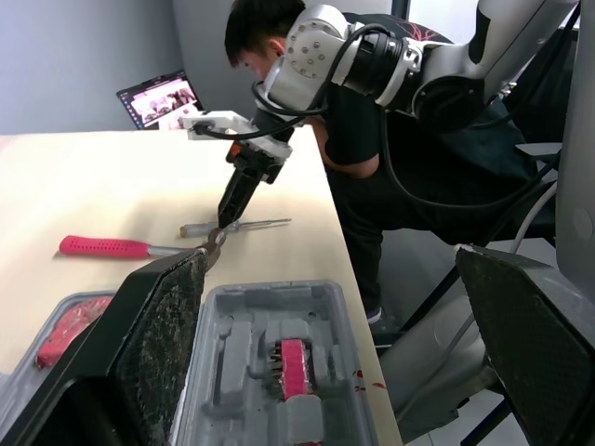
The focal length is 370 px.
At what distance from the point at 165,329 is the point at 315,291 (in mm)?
250

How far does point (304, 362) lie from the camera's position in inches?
10.09

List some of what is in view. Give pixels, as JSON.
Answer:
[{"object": "person", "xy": [352, 121]}]

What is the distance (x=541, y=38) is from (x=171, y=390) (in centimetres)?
32.6

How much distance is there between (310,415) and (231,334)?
0.288ft

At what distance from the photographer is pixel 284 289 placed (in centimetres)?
31.6

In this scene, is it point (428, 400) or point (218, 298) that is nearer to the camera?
point (218, 298)

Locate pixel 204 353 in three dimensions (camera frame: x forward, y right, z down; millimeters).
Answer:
(264, -73, 92)

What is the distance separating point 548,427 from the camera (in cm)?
6.7

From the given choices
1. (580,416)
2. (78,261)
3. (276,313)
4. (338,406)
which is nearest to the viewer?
(580,416)

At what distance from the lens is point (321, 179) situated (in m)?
0.518

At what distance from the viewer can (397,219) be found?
0.882 metres

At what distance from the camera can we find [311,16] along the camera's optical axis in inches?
12.09

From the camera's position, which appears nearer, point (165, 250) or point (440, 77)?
point (440, 77)

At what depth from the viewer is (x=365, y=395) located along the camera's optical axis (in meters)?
0.238

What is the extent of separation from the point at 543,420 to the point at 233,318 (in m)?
0.256

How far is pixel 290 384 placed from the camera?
0.242m

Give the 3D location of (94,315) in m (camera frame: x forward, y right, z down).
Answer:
(0.291, -0.170, 0.072)
